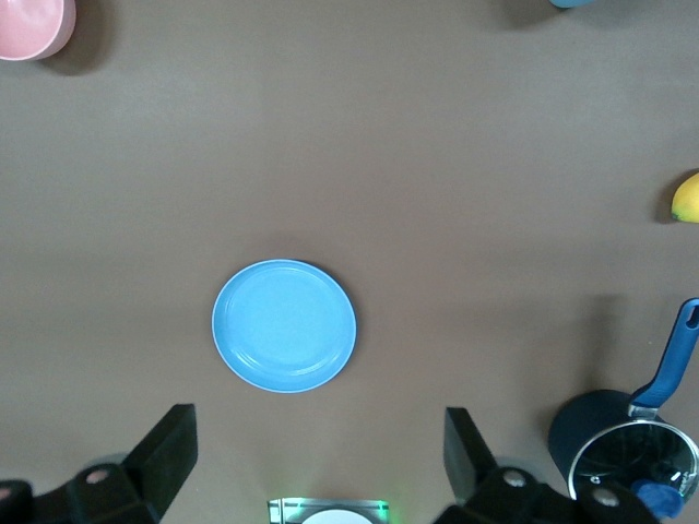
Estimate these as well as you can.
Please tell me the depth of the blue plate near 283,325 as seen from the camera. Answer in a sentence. In camera coordinates, the blue plate near 283,325 has a depth of 60.0 centimetres.
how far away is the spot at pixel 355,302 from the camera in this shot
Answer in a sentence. From the viewpoint of this photo, the spot at pixel 355,302 is 59.6 centimetres away.
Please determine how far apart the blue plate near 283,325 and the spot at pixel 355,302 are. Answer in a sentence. The estimated distance from the spot at pixel 355,302 to the blue plate near 283,325 is 10.7 centimetres.
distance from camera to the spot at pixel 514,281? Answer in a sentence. As far as I can tell, the spot at pixel 514,281 is 58.0 centimetres from the camera.
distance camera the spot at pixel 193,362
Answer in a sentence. The z-distance from the camera to the spot at pixel 193,362 is 62.7 centimetres.
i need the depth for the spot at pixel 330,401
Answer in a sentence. As far as I can tell, the spot at pixel 330,401 is 63.7 centimetres from the camera.
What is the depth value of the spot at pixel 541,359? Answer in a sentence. From the lens, the spot at pixel 541,359 is about 61.0 centimetres away.
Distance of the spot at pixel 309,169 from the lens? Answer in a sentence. As far as I can tell, the spot at pixel 309,169 is 55.1 centimetres from the camera.
